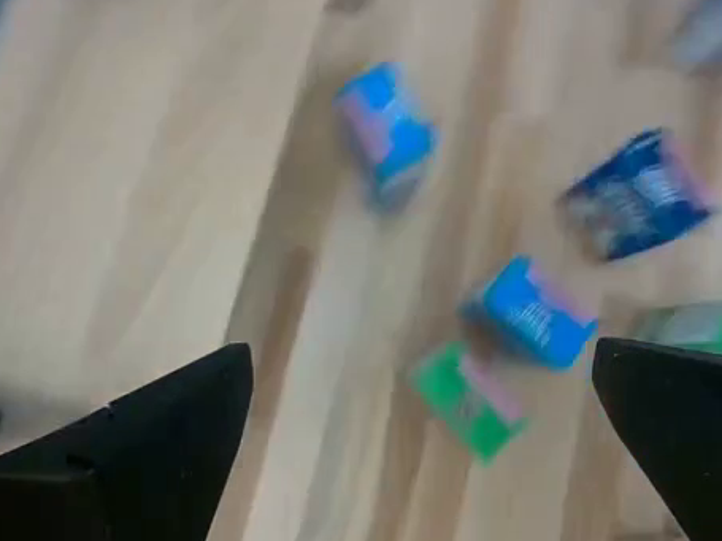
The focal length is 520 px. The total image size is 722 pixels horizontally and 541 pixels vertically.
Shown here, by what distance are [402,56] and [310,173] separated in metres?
0.148

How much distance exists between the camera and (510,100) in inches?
19.39

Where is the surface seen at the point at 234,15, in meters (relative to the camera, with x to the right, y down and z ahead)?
(-0.084, -0.169, 0.341)

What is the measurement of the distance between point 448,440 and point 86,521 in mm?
418

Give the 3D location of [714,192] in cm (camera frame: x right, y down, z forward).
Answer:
(34.1, -7.5, 48.2)

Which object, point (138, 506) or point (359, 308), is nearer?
point (138, 506)

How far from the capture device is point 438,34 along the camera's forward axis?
1.646ft

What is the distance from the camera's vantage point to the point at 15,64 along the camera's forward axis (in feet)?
1.089

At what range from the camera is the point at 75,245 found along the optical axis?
0.314 metres

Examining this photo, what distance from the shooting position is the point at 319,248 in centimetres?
46.6

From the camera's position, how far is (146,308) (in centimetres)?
30.8

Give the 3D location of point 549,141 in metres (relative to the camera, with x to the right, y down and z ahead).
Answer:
(0.181, -0.123, 0.487)

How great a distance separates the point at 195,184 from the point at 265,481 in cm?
25.8

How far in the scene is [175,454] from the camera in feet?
0.250

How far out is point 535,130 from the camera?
488mm

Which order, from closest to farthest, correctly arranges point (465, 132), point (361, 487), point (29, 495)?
point (29, 495)
point (361, 487)
point (465, 132)

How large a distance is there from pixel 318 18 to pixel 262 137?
91 millimetres

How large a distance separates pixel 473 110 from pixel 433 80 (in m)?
0.048

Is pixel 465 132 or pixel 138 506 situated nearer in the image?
pixel 138 506

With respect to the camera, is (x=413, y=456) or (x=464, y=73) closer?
(x=413, y=456)

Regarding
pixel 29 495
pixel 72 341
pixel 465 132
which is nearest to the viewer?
pixel 29 495

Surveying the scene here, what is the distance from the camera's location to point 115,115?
32.8 cm

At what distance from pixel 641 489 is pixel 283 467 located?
313 millimetres
